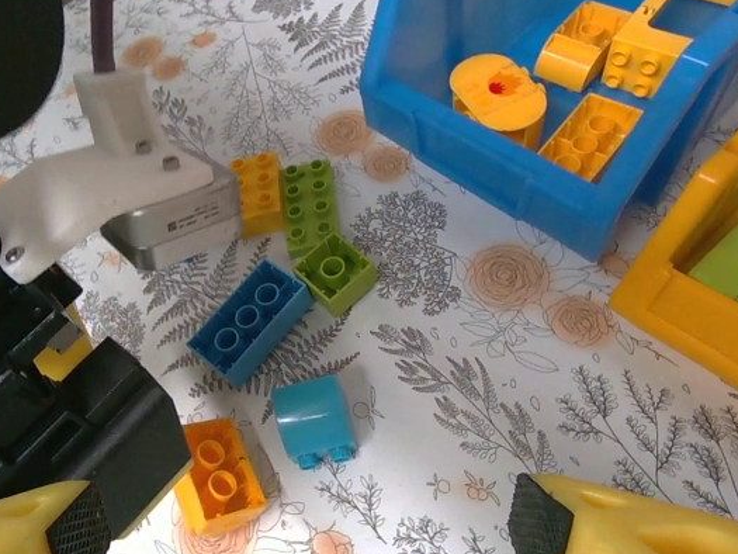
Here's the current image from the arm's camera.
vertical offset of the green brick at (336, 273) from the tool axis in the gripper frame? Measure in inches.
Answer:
1.8 inches down
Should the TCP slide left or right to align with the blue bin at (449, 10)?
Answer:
right
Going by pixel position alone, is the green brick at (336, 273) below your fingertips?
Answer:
no
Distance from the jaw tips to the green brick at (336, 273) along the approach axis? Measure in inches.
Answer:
8.2 inches
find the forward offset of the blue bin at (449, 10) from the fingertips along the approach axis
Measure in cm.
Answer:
26.8 centimetres
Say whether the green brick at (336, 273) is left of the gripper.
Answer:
no
